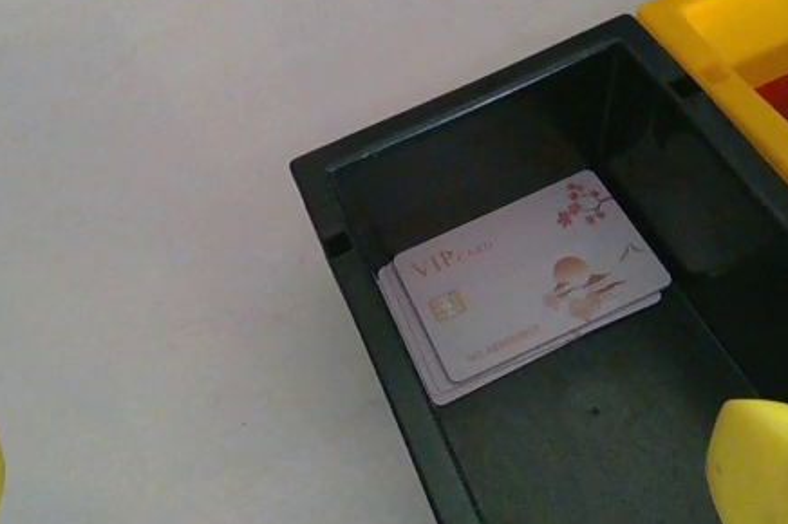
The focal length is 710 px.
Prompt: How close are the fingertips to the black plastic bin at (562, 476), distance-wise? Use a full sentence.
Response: Right now, the black plastic bin is 6.4 inches from the gripper tips.

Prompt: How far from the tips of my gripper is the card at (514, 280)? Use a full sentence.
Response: The card at (514, 280) lies roughly 6.9 inches from the fingertips.

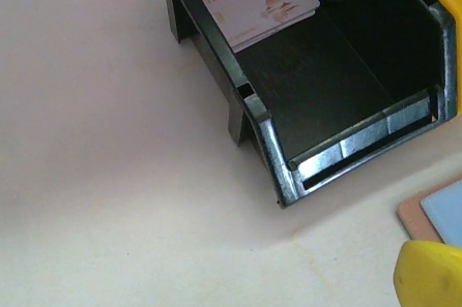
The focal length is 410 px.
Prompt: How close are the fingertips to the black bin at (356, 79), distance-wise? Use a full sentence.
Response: Right now, the black bin is 9.1 inches from the gripper tips.

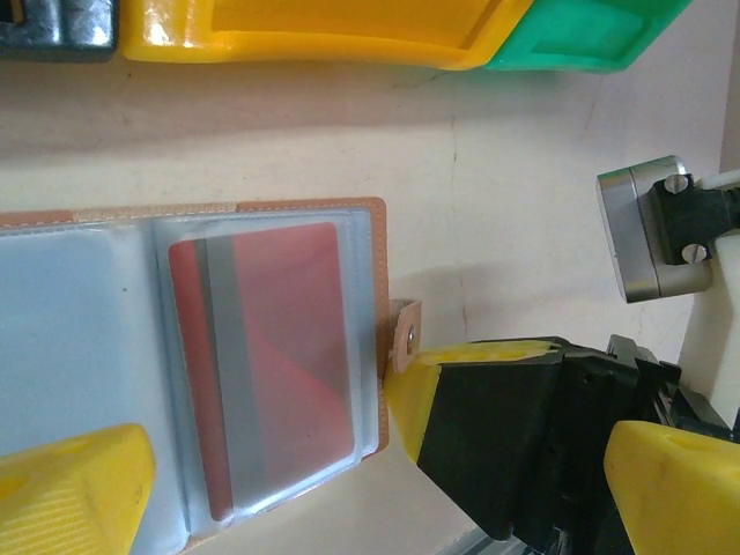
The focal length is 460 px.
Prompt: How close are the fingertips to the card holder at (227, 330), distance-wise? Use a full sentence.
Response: Right now, the card holder at (227, 330) is 2.2 inches from the gripper tips.

